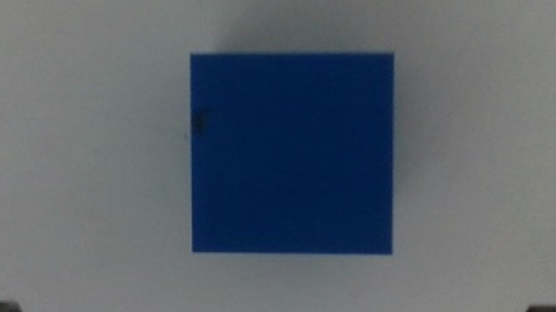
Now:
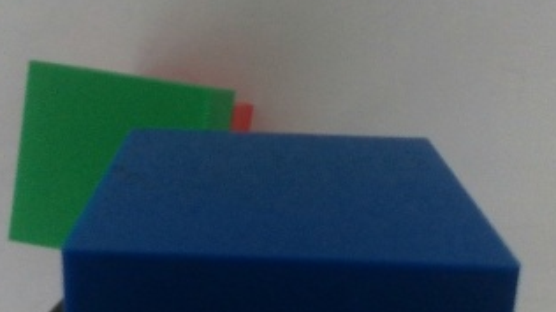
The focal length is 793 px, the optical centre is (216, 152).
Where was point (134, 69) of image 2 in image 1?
out of view
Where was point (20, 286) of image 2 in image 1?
out of view
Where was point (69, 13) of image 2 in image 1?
out of view
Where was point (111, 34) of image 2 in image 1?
out of view
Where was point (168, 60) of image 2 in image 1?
out of view
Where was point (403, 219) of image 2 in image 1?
on the gripper
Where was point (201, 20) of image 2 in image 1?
out of view
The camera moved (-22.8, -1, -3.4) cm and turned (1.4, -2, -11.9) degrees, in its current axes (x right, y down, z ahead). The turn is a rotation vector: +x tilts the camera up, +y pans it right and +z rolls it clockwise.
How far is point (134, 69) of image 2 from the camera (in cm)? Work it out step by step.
Match in image 1: out of view, so can't triangulate
Depth by eye: about 30.7 cm
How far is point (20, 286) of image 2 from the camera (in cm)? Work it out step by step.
Match in image 1: out of view, so can't triangulate
Depth by eye: about 31.7 cm
